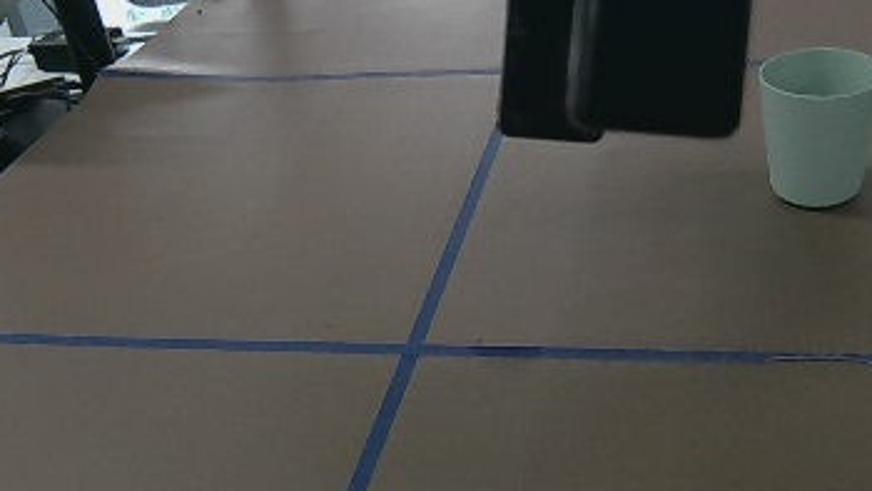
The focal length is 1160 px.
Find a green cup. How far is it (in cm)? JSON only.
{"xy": [820, 93], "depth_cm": 76.7}
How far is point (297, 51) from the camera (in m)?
1.086
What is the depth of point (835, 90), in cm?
76.3
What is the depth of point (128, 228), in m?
0.834
